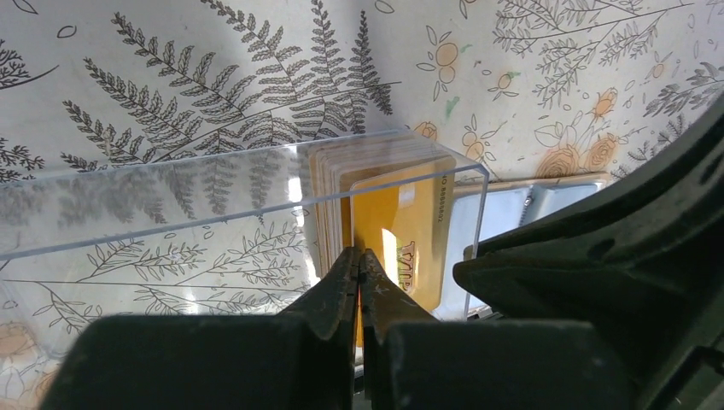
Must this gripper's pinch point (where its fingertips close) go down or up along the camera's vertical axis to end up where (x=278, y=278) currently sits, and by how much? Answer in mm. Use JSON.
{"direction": "down", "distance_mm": 20}

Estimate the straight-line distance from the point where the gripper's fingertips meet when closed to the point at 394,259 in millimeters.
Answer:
24

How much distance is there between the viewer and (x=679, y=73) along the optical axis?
25.9 cm

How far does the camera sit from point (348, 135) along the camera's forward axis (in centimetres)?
18.5

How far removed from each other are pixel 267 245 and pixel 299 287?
36 mm

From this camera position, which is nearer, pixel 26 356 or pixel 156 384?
pixel 156 384

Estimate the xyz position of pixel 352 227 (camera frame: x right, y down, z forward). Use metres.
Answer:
(-0.005, 0.008, 0.150)

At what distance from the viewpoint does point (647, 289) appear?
9.8 centimetres

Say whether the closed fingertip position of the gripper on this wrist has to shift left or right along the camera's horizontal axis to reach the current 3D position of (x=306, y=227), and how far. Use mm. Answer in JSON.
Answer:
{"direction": "left", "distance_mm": 28}

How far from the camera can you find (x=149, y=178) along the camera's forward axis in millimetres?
158

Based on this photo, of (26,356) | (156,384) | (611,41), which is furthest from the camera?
(611,41)

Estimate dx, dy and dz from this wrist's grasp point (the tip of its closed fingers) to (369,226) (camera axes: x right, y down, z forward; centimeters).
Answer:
(0.4, -1.1, 0.4)

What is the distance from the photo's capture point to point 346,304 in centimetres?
8.8

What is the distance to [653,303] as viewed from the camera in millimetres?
101

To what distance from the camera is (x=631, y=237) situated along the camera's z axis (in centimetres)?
9.2

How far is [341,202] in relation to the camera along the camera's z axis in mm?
148

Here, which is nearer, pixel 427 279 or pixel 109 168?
pixel 109 168

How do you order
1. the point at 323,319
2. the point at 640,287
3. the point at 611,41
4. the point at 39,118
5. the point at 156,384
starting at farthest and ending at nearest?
the point at 611,41 > the point at 39,118 > the point at 640,287 > the point at 323,319 > the point at 156,384

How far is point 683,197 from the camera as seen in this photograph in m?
0.08

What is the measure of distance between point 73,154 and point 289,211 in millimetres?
93

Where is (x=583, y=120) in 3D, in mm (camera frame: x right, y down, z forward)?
(147, -59, 244)

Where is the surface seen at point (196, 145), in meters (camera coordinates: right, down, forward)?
(-0.073, -0.028, 0.160)

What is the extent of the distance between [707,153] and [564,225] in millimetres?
47

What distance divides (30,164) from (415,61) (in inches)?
6.65

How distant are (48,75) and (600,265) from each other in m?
0.19

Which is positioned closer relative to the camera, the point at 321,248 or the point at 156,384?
the point at 156,384

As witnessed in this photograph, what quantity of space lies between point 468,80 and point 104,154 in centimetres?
17.5
